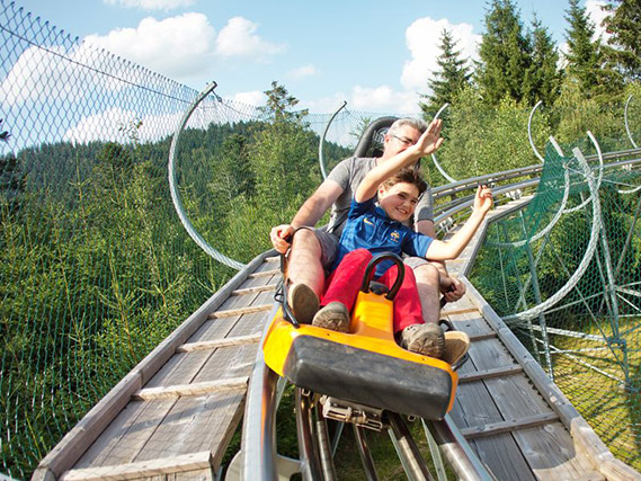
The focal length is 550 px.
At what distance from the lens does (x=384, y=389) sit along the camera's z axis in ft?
4.87

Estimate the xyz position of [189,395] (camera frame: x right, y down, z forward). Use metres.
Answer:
(-0.53, 0.63, 2.22)

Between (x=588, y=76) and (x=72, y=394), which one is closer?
(x=72, y=394)

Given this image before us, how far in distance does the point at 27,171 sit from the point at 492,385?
2.35 m

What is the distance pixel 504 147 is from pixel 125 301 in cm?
1406

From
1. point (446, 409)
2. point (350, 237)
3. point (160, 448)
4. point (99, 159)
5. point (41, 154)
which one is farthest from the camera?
point (99, 159)

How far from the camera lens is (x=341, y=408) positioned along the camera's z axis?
5.70 ft

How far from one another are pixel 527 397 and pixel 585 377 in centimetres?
850

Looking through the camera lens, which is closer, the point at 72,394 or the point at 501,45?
the point at 72,394

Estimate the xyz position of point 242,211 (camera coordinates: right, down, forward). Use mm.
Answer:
(-775, -292, 5457)

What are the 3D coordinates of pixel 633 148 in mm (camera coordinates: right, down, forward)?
(7392, -2181, 12976)

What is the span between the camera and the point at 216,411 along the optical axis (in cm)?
205

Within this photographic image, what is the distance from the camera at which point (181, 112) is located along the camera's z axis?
4.13m

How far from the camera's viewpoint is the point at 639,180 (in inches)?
421

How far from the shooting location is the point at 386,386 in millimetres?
1484

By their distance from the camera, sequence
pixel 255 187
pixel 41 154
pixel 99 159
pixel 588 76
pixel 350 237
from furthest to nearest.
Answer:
pixel 588 76
pixel 255 187
pixel 99 159
pixel 41 154
pixel 350 237

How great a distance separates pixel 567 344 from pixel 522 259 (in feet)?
11.6

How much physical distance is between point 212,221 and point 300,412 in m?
3.13

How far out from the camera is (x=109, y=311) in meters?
3.26

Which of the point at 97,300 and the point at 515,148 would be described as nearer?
the point at 97,300

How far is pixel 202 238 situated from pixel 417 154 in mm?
2738

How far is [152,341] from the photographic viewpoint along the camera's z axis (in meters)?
3.32

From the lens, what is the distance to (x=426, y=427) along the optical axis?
69.1 inches
